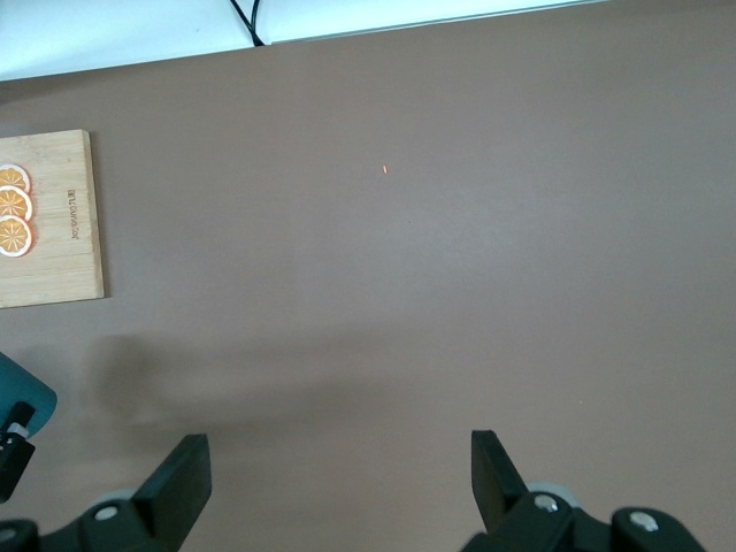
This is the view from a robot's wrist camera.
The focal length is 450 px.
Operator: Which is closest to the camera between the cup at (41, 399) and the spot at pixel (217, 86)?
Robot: cup at (41, 399)
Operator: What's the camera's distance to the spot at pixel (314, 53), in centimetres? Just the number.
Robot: 61.4
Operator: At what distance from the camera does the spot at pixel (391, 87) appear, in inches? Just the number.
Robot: 24.0
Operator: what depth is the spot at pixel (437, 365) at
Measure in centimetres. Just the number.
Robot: 60.6
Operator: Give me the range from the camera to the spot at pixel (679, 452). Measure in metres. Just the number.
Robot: 0.589
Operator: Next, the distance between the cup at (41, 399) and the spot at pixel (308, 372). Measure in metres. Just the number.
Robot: 0.307
